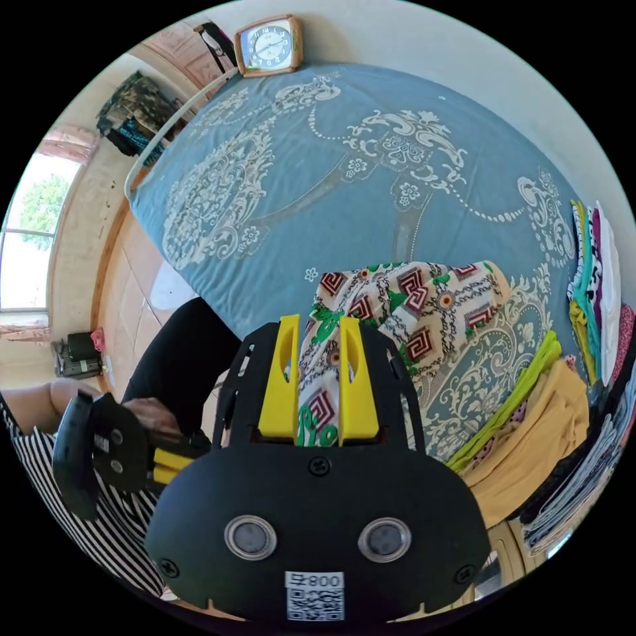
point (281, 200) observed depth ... 28.2 cm
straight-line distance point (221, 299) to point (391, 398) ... 31.4 cm
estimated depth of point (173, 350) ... 27.1 cm
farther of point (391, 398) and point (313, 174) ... point (313, 174)
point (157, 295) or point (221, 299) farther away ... point (157, 295)
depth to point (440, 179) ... 21.6 cm
